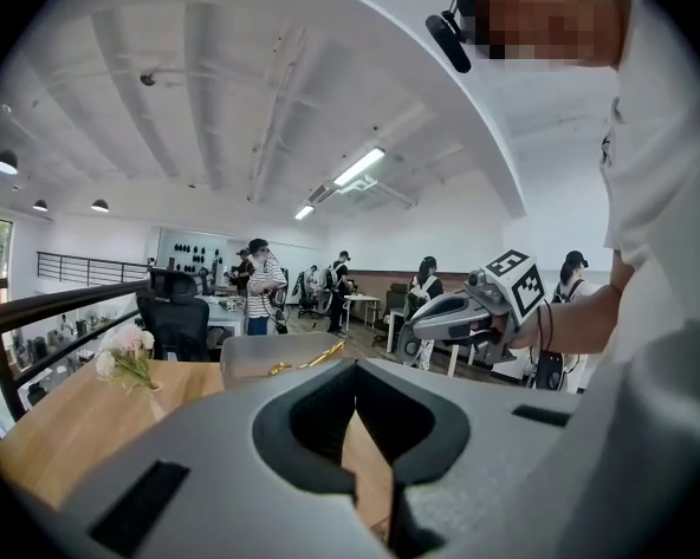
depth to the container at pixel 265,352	1.8 ft
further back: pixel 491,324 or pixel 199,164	Pixel 199,164
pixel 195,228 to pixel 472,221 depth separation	6.3 ft
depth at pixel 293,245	18.3 ft
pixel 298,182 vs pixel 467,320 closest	Pixel 467,320
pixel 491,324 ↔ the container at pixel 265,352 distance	2.0 ft
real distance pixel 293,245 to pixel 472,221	16.1 ft
